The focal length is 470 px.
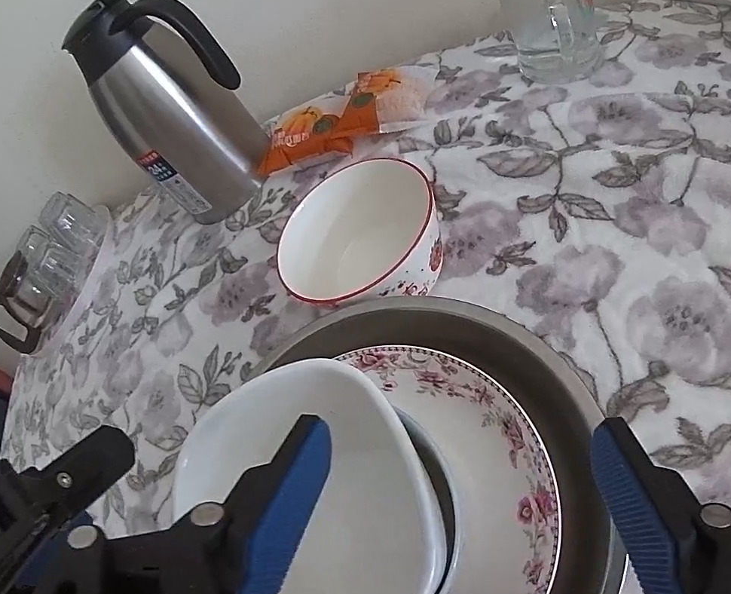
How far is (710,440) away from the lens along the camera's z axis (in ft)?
0.61

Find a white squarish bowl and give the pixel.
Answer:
(374,511)

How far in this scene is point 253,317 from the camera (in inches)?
15.45

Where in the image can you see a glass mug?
[547,16]

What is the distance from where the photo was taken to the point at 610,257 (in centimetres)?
26.4

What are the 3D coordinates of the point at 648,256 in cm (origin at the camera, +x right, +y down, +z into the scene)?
(17.5, -2.6, 25.0)

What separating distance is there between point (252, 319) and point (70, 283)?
1.337 ft

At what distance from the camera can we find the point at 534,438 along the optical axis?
0.18m

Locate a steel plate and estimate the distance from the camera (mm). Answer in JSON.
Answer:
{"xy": [547, 370], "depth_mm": 194}

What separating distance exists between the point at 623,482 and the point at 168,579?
9.2 centimetres

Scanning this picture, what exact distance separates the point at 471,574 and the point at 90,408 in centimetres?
44.3

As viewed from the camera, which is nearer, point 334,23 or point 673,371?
point 673,371

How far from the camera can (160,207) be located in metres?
0.60

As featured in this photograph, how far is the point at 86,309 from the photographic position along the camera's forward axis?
0.59 meters

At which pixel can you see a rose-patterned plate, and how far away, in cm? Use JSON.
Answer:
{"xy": [517, 445], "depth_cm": 19.7}

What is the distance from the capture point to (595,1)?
16.69 inches

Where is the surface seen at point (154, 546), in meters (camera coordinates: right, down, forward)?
(-0.044, 0.047, 0.075)

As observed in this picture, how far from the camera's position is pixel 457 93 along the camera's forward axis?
0.42 m

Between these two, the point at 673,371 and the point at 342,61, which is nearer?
the point at 673,371

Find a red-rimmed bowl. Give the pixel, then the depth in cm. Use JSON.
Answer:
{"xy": [366, 227], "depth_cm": 36.1}

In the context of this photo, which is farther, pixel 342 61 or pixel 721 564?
pixel 342 61

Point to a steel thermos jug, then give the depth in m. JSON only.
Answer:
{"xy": [170, 106], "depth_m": 0.398}

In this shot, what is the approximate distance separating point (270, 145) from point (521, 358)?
0.35 meters
